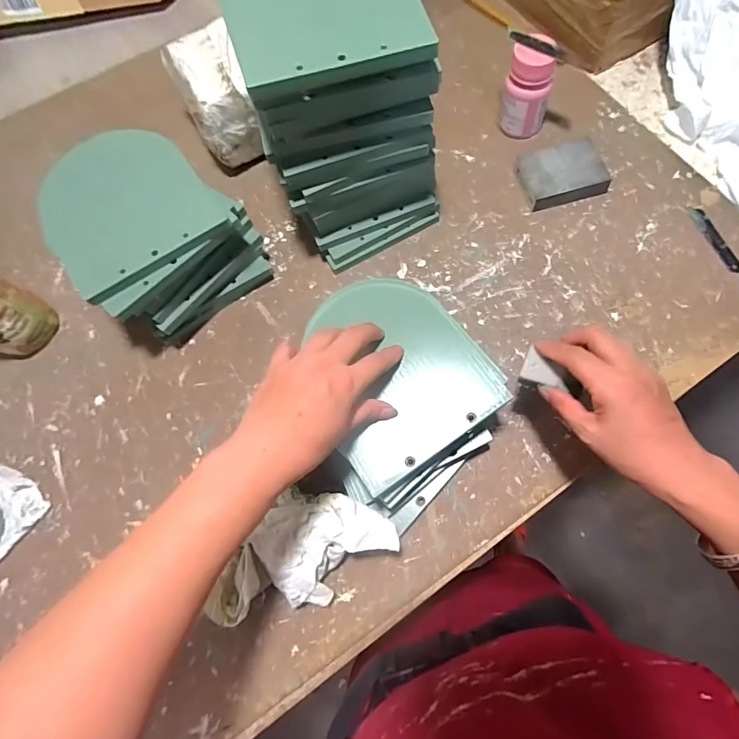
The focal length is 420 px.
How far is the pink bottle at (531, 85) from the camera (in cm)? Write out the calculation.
Edges: (536, 50), (515, 138)
Physical span ~ 11.2 cm
Span in the image = sqrt((536 - 515)**2 + (138 - 50)**2) = 90 px
Depth = focal length * physical span / span in the image = 420 * 11.2 / 90 = 52.3 cm
